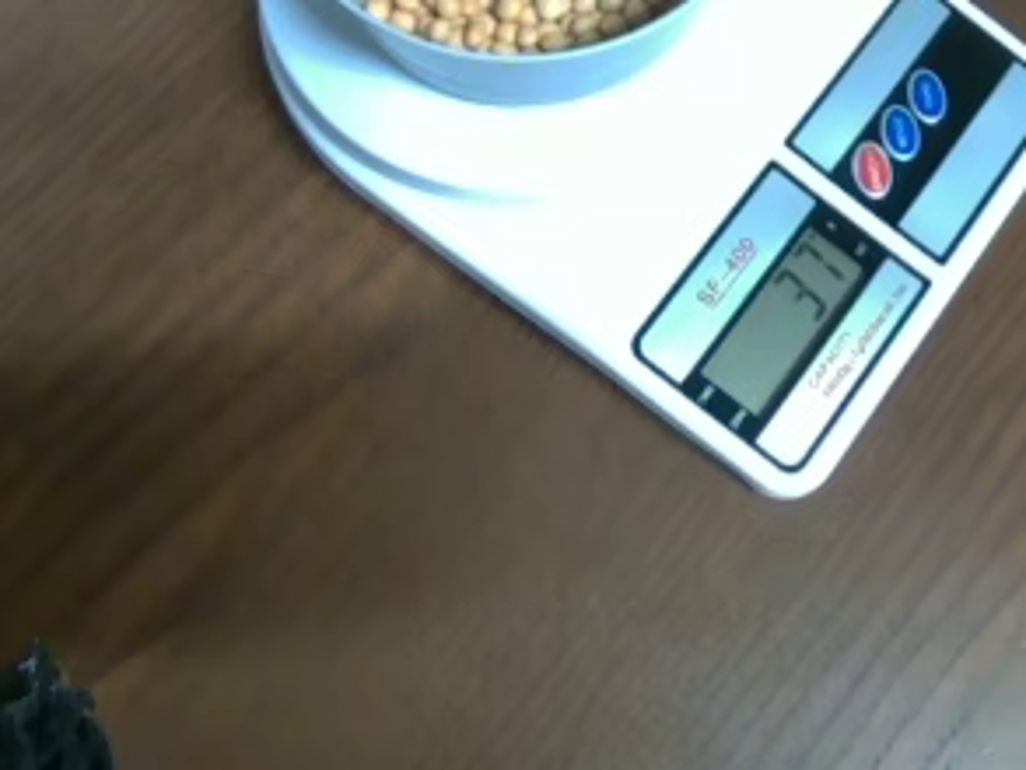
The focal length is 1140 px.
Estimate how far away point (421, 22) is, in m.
0.29
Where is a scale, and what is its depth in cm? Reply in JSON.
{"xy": [726, 218], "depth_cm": 30.8}
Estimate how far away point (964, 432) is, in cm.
31.7
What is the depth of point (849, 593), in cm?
30.3
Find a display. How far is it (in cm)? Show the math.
Pixel: (814, 281)
Edges: (730, 393), (838, 246)
Size in the image = √((838 − 730)² + (393 − 246)²) = 182 px
Physical size ≈ 5.1 cm
Depth = focal length × physical size / size in the image = 1140 × 5.1 / 182 = 31.9 cm
